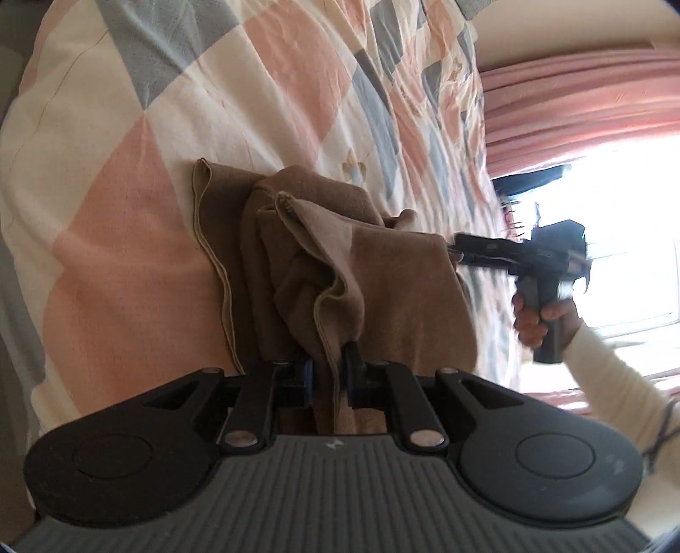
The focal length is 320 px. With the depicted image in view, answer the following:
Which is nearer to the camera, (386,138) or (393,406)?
(393,406)

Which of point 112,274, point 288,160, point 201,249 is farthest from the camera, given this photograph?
point 288,160

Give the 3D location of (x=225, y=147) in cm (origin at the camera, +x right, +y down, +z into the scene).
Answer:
(-6.4, -7.7, 16.9)

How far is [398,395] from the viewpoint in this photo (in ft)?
0.266

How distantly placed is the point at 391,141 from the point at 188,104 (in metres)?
0.286

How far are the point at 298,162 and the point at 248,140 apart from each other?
46 millimetres

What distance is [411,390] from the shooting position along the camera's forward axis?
0.276 ft

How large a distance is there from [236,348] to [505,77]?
216.3 centimetres

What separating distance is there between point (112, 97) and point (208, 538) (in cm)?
18.0

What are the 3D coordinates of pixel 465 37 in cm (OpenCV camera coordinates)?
(36.5, -67.5, 65.2)

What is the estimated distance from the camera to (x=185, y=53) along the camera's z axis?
0.144 m

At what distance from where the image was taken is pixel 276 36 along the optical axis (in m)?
0.209

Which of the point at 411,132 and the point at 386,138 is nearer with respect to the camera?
the point at 386,138

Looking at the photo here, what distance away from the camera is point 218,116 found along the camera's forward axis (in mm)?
165

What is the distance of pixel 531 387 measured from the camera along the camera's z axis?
6.120ft

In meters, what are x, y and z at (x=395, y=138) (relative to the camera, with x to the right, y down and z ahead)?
(0.080, -0.186, 0.394)

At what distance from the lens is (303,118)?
0.750 ft

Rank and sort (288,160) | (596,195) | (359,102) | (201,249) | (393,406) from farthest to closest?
(596,195) → (359,102) → (288,160) → (201,249) → (393,406)

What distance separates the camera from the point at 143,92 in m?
0.125

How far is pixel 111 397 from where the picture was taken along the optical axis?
102 mm

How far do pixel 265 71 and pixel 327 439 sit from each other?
236 mm

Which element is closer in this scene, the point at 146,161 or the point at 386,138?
the point at 146,161

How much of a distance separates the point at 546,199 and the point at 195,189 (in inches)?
102.50
